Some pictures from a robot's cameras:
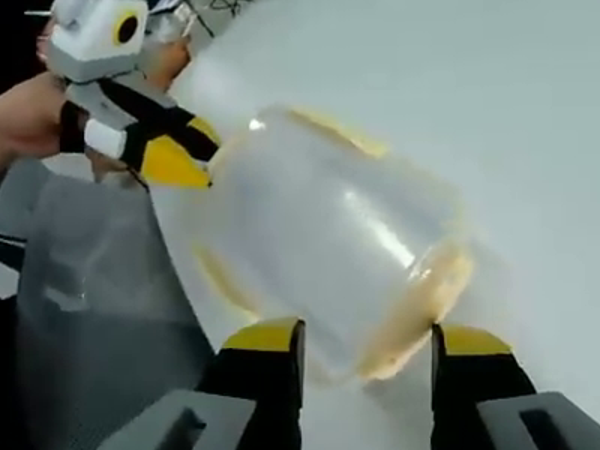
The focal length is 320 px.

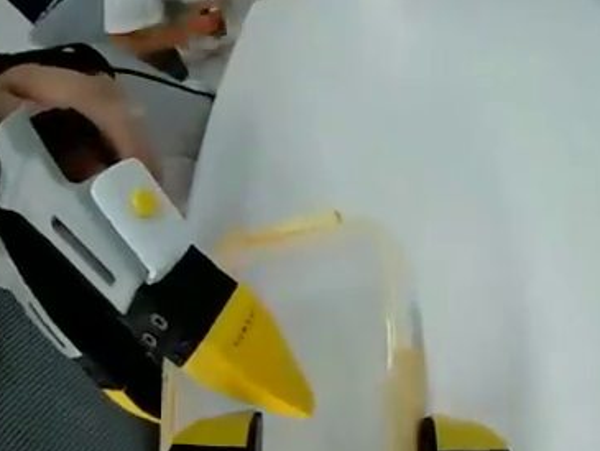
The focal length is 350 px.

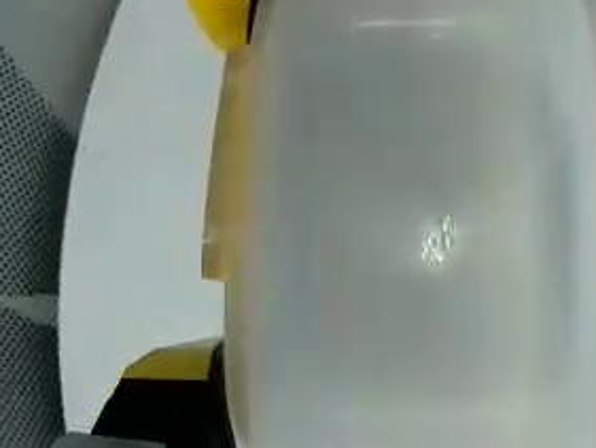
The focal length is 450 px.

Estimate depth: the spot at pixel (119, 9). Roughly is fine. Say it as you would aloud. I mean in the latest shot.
twenty-three centimetres
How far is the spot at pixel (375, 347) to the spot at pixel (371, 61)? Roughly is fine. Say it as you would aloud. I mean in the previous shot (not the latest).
twenty-six centimetres
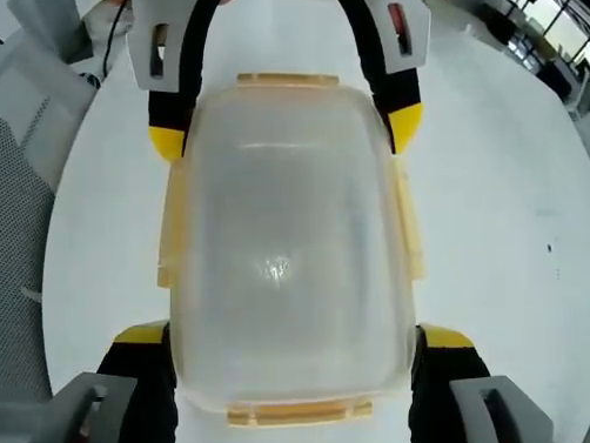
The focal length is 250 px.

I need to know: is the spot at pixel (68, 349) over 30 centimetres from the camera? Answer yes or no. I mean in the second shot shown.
no
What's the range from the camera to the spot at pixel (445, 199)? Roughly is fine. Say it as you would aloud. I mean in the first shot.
nineteen centimetres
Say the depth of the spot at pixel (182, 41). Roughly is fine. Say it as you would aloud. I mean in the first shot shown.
sixty-three centimetres
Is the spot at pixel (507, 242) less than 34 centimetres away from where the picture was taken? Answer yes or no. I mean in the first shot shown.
yes
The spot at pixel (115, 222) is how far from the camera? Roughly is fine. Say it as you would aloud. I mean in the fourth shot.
seventeen centimetres
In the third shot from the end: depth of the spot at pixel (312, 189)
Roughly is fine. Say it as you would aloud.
twenty-six centimetres
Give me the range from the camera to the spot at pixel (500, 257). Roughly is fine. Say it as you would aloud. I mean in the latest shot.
nineteen centimetres
